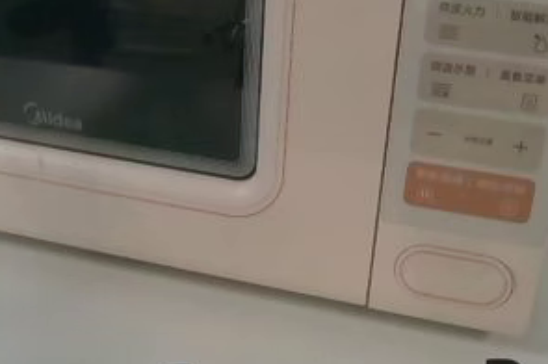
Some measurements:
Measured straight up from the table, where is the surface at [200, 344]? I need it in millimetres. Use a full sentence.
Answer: Relative to the table, the height of the surface at [200, 344] is 0 millimetres.
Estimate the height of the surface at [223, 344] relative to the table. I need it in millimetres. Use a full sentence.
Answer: The surface at [223, 344] is 0 millimetres above the table.
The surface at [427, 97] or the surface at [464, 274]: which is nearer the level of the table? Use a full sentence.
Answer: Of the surface at [427, 97] and the surface at [464, 274], the surface at [464, 274] is lower.
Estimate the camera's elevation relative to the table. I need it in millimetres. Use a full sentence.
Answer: The lens's height over the table is 238 millimetres.
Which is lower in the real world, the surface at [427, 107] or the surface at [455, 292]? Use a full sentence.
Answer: Of the surface at [427, 107] and the surface at [455, 292], the surface at [455, 292] is lower.
